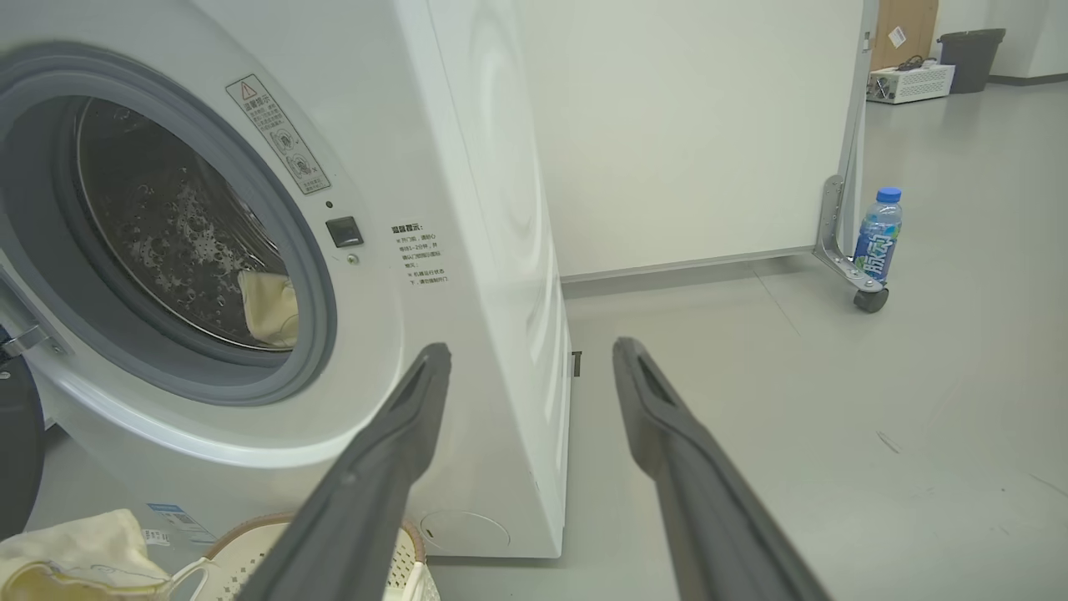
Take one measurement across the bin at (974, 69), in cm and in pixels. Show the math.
Real span: about 26.8 cm
Opposite edges: (970, 31), (977, 92)
Span in pixels = sqrt((977 - 970)^2 + (92 - 31)^2) = 61 px
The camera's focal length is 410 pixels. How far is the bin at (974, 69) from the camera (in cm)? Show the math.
Depth = focal length * real span / span in pixels = 410 * 26.8 / 61 = 180.1 cm
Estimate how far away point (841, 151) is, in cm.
80.8
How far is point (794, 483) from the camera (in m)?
0.56
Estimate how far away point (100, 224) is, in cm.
41.1
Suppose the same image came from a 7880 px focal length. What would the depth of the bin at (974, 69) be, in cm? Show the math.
Depth = focal length * real span / span in pixels = 7880 * 26.8 / 61 = 3462.0 cm
